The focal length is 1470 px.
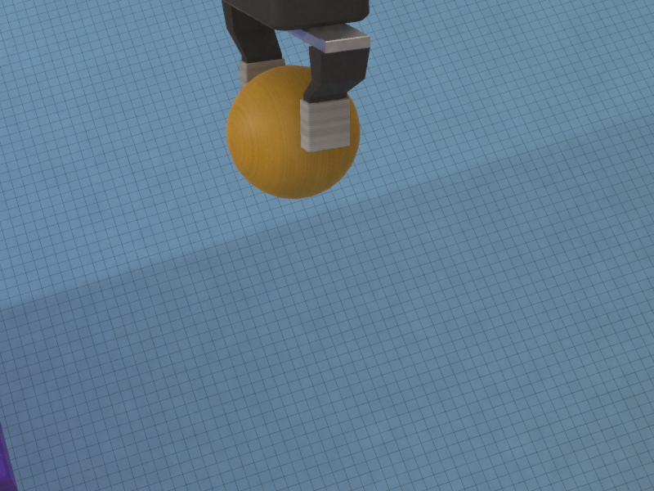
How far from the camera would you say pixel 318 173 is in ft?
2.428

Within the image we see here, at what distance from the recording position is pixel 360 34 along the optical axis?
0.688 meters

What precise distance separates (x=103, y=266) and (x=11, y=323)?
0.124 m

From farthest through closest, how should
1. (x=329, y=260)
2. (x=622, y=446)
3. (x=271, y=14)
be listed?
(x=329, y=260), (x=622, y=446), (x=271, y=14)

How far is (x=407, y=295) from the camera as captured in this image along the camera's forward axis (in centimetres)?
168.6

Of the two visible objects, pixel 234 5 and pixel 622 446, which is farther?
pixel 622 446

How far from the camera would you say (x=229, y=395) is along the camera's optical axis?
1.626 m

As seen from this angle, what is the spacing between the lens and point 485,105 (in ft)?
5.937

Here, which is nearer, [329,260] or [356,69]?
[356,69]

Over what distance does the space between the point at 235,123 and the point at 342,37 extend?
88 millimetres

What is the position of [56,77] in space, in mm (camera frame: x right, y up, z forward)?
(-336, 209, 1829)

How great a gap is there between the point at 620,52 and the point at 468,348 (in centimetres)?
45.8

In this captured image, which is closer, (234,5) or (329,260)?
(234,5)

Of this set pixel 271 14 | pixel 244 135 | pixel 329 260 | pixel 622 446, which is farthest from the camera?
pixel 329 260

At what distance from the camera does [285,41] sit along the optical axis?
185.6cm

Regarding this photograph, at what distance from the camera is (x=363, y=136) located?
70.40 inches

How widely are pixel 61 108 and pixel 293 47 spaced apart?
299mm

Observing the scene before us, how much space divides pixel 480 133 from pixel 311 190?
1064 millimetres

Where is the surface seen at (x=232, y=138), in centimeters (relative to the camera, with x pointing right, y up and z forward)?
(-4.8, 5.4, 74.7)

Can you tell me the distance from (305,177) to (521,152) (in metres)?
1.070

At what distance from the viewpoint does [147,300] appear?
5.517ft

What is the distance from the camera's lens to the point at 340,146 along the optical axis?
726mm

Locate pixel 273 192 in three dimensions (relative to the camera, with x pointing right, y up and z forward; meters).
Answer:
(-0.027, 0.027, 0.753)
